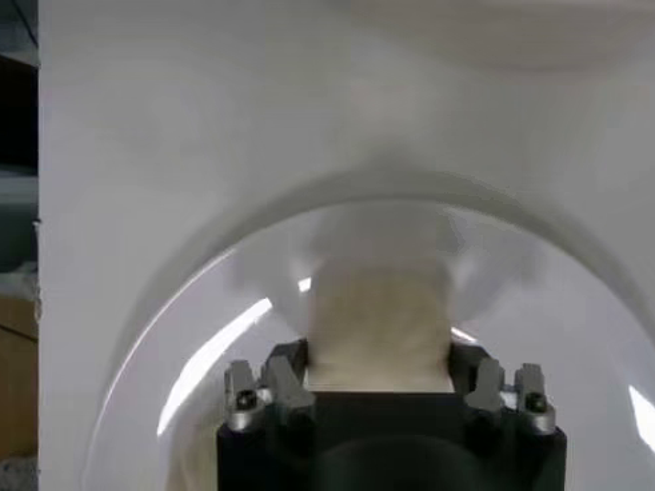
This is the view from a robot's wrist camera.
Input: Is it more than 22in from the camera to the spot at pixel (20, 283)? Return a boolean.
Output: True
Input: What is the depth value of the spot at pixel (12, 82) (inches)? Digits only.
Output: 26.9
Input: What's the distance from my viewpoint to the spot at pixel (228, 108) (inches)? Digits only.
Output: 10.0
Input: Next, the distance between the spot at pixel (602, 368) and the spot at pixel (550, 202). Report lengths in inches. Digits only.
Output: 3.7
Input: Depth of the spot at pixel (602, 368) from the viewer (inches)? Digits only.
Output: 8.9
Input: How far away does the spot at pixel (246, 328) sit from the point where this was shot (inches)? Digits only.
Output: 9.3
